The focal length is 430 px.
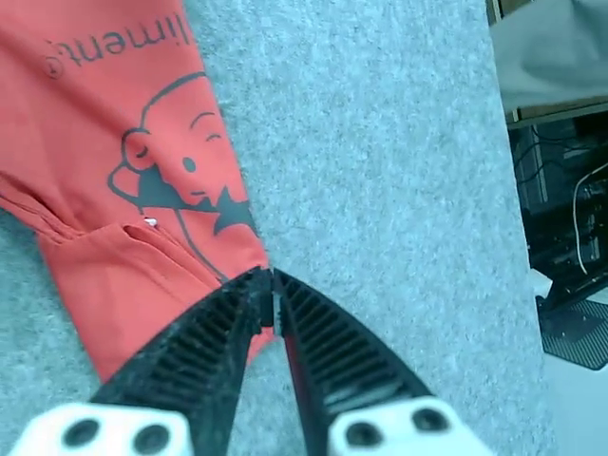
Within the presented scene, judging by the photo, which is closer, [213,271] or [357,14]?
[213,271]

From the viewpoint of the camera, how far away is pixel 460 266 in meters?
0.372

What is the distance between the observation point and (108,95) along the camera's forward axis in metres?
0.248

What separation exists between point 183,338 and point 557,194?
1603 mm

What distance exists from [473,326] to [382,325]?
0.315 feet

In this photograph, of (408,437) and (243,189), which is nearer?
(408,437)

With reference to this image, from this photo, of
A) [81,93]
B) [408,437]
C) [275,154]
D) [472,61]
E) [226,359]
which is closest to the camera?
[408,437]

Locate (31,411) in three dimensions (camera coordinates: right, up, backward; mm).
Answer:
(-154, -109, -248)

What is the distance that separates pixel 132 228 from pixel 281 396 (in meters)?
0.160

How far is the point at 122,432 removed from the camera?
0.235ft

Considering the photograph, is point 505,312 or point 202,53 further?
point 505,312

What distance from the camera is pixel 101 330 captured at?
24.2cm

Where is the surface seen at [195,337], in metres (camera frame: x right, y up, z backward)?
(-0.025, -0.027, -0.102)

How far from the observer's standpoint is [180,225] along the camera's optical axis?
0.269m

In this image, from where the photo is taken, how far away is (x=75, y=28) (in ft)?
0.781

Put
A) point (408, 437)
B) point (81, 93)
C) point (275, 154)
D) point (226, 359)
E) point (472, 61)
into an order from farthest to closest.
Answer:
point (472, 61) > point (275, 154) > point (81, 93) > point (226, 359) > point (408, 437)

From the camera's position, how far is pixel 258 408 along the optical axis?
0.303 meters

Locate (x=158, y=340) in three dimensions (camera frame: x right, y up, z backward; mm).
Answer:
(-33, -27, -100)

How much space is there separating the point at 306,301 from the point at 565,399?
3.735 feet

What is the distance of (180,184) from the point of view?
26.6 centimetres

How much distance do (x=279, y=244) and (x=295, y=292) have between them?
0.179m

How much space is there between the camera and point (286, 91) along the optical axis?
11.89 inches
